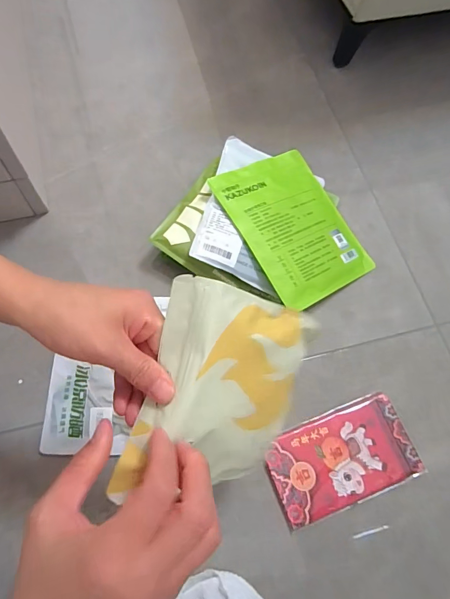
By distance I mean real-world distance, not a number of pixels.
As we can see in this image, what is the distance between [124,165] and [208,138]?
0.462 ft

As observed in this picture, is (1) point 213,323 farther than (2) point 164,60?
No

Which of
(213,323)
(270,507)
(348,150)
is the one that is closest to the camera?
(213,323)

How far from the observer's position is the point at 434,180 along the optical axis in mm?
628

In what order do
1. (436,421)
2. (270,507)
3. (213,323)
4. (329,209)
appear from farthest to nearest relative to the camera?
(329,209)
(436,421)
(270,507)
(213,323)

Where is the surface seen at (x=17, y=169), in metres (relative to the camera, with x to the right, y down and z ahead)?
(-0.246, -0.155, 0.426)

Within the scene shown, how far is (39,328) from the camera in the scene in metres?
0.233

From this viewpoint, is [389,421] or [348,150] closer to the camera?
[389,421]

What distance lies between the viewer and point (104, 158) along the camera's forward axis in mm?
573

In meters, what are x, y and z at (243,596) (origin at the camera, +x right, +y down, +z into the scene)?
(0.016, 0.300, 0.416)

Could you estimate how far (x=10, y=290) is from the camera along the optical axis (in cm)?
22.8

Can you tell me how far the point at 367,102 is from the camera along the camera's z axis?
66.6 centimetres

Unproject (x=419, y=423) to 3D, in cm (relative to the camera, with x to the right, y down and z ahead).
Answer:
(23.1, 14.7, 50.4)

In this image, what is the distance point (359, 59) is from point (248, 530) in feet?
2.458

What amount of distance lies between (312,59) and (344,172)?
24.0 centimetres

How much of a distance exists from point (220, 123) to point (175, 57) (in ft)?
0.575

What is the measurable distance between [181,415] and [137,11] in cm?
79.1

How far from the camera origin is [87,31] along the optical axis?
2.160ft

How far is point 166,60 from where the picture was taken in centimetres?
66.6

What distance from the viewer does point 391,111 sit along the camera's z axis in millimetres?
667

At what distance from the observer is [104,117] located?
603 millimetres

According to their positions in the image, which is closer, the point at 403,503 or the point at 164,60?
the point at 403,503

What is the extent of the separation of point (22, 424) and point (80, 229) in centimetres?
26.6
